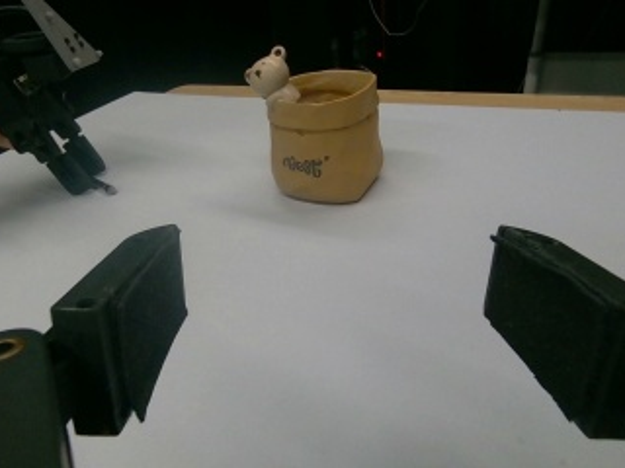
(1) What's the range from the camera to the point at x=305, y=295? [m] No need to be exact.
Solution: Somewhere near 0.24 metres.
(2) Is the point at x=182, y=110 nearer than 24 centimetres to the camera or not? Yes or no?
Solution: no
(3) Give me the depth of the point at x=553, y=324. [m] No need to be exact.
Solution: The depth is 0.08 metres.
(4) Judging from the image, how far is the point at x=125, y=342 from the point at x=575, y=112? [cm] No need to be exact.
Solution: Straight line: 42 centimetres.
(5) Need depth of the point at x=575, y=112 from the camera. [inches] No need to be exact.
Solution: 15 inches.
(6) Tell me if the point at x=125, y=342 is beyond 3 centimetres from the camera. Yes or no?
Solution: yes
